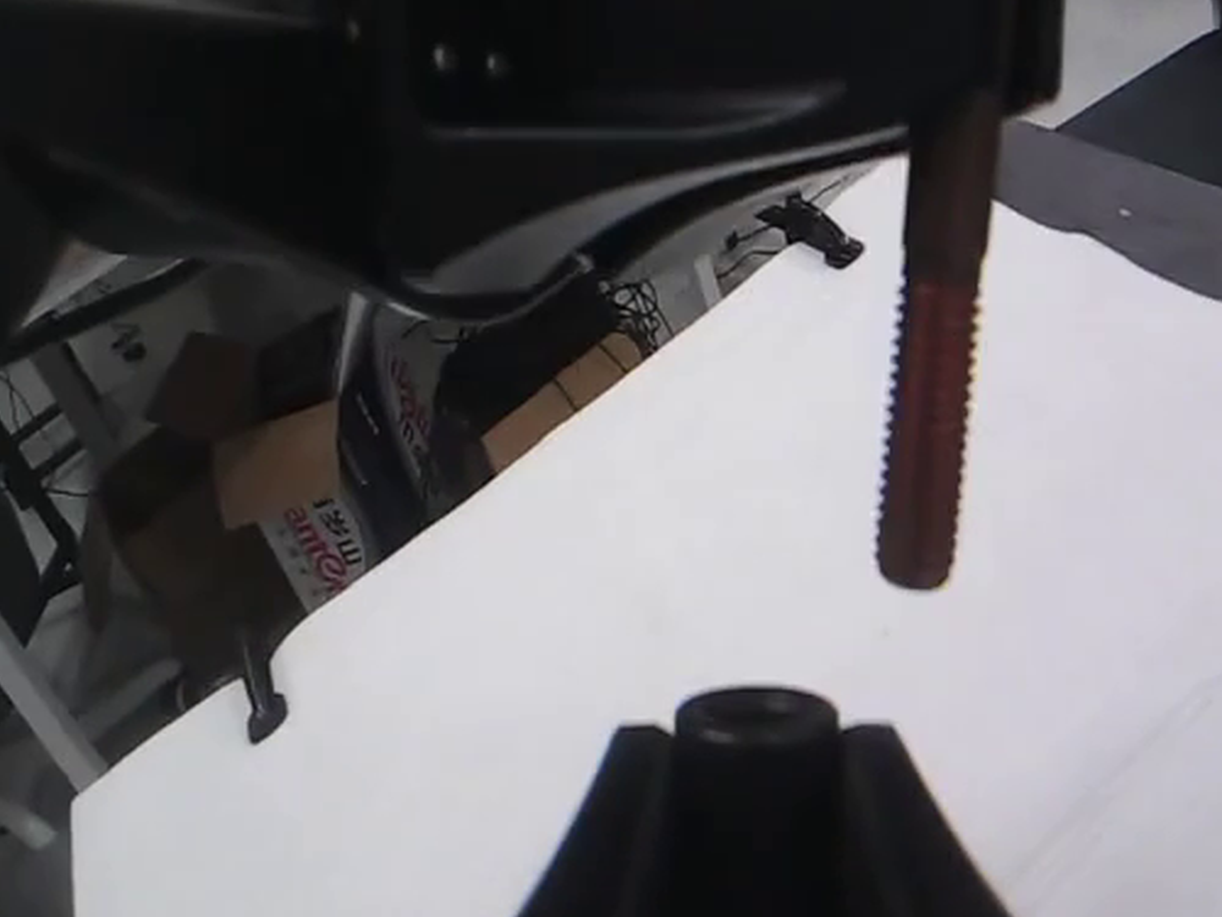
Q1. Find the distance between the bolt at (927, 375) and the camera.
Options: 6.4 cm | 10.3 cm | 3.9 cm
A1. 10.3 cm

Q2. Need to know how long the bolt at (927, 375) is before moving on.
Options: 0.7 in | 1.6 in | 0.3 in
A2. 1.6 in

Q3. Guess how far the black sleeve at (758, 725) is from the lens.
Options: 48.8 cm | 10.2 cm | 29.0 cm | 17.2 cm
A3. 10.2 cm

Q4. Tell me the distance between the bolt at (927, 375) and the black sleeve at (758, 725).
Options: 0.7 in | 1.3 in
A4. 1.3 in

